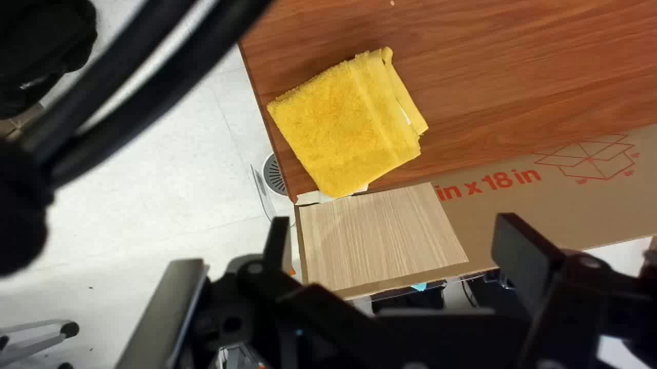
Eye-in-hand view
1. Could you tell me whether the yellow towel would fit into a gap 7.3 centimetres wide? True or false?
False
